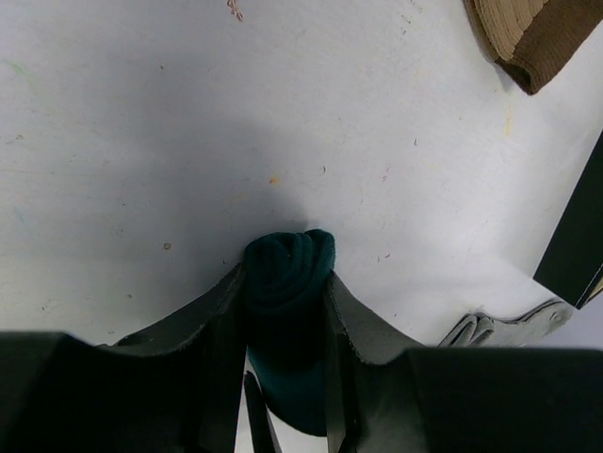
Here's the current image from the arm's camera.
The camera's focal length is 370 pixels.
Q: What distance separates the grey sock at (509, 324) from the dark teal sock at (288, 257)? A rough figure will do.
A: ~375 mm
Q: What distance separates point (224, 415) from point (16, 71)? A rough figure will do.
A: ~92 mm
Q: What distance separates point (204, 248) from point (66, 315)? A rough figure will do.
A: ~50 mm
